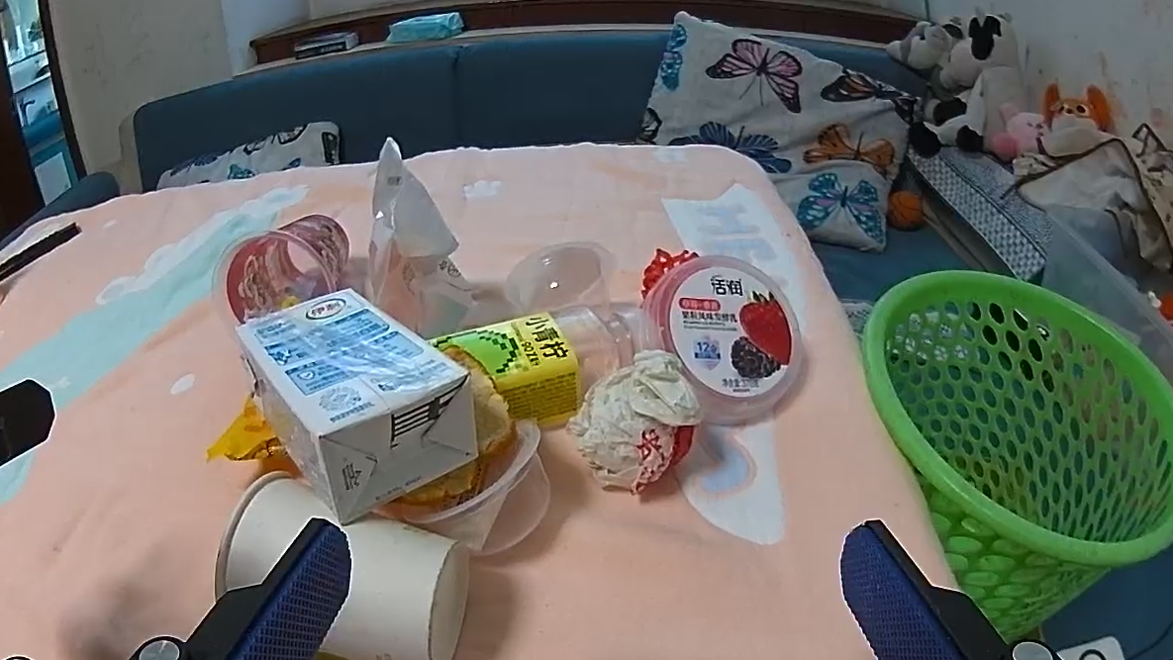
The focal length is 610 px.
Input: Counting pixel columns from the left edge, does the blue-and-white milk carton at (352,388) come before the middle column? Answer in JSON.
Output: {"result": "yes"}
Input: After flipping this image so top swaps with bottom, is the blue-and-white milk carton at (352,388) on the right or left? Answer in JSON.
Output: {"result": "left"}
